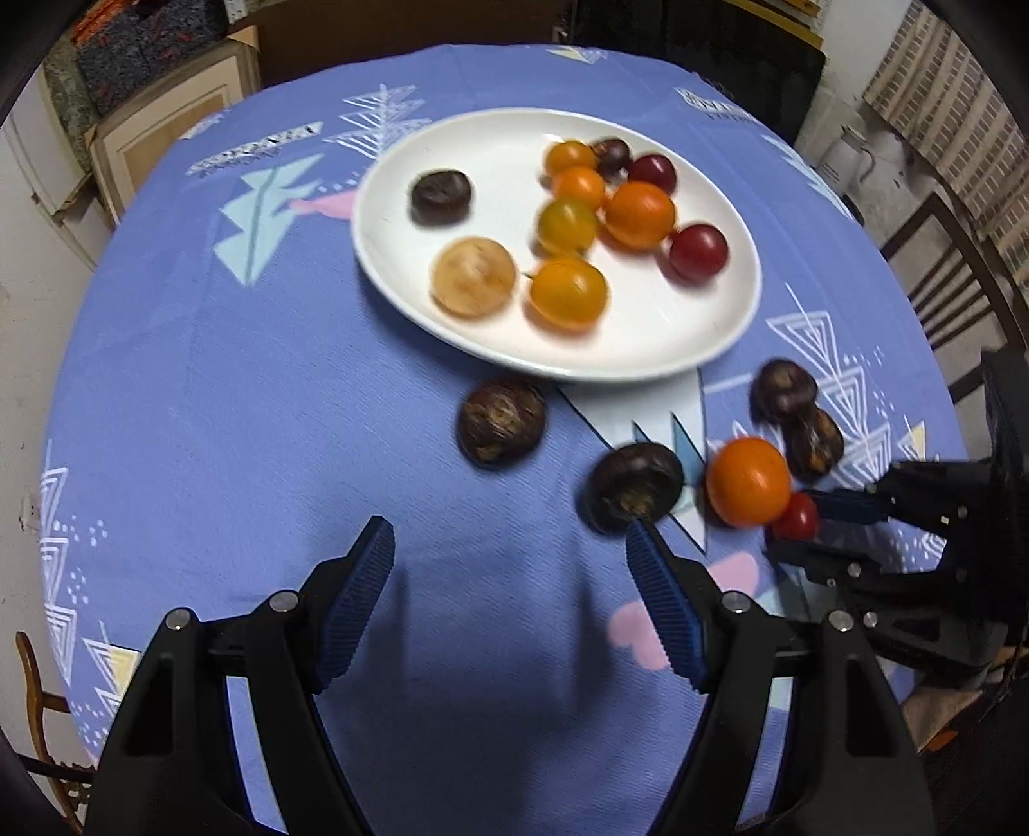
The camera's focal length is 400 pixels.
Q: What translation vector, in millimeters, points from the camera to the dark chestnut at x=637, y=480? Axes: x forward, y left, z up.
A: 153, -52, -23
